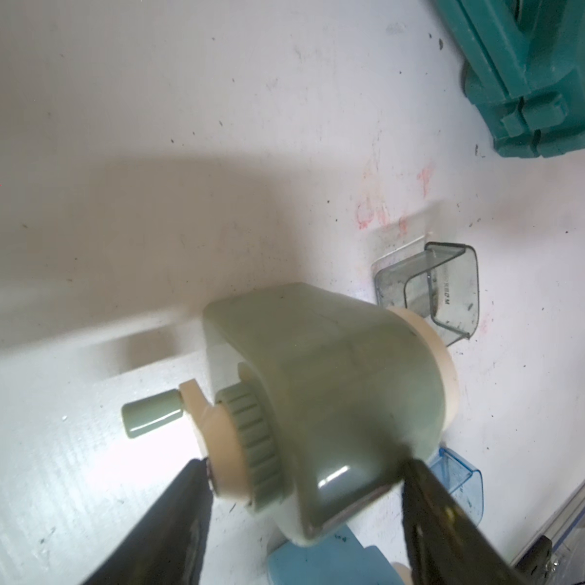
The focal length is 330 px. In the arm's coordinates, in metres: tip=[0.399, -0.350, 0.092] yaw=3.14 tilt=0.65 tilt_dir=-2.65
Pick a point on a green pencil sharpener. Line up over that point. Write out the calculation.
Green pencil sharpener: pixel (326, 385)
Going straight down, the gripper lands at: (306, 476)
Gap right in the image ~ 0.003 m
Gap up in the image ~ 0.028 m
Image right, in the arm's axes = (cos(yaw), sin(yaw)) = (cos(3.14), sin(3.14)) = (-1.000, 0.002)
Image up, in the arm's axes = (-sin(yaw), cos(yaw)) = (-0.002, -1.000)
Move = gap right * image right + gap up * image up = 0.003 * (-1.000, 0.002) + 0.028 * (-0.002, -1.000) = (-0.003, -0.028) m
Target = tip + move = (0.399, -0.350) + (-0.003, -0.028) = (0.396, -0.378) m
Distance to move = sqrt((-0.003)**2 + (-0.028)**2) = 0.028 m
Lined up already (within 0.02 m)? 0.028 >= 0.02, so no
